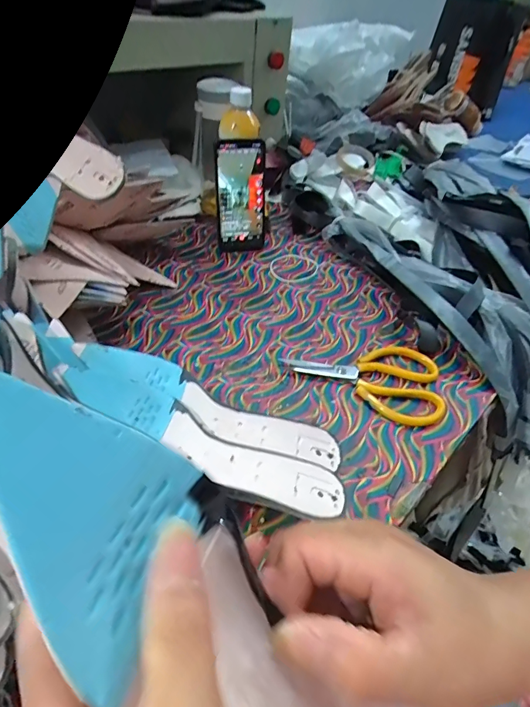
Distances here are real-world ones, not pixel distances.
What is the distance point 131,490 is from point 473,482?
23.45 inches

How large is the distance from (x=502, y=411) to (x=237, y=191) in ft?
1.594

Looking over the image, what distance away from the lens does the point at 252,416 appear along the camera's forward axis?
392 millimetres

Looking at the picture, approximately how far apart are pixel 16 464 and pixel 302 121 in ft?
3.457

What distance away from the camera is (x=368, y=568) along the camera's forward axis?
177 mm

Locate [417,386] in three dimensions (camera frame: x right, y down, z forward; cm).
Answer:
(18.7, 4.1, 51.0)

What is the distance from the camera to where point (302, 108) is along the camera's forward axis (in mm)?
972

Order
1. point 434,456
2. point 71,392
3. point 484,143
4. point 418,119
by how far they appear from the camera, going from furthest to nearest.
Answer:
point 484,143 > point 418,119 > point 434,456 > point 71,392

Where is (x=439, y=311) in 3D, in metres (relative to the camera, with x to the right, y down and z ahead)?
(0.229, -0.055, 0.546)

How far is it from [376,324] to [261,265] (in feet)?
0.697

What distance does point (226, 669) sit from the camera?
0.161m

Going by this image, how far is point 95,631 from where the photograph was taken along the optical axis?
133 millimetres

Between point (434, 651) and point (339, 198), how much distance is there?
795 mm

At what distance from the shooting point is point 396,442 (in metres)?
0.449

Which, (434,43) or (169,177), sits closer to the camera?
(169,177)

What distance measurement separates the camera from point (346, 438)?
44.4cm

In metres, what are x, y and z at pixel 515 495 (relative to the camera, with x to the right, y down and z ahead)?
(0.695, 0.394, 1.152)

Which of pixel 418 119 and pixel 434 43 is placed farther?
pixel 434 43

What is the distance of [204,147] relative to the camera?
2.316 ft

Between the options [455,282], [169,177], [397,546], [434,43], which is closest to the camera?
[397,546]

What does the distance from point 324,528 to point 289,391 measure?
0.965ft

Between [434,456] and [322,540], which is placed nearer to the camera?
[322,540]

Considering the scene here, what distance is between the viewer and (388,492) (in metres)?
0.403
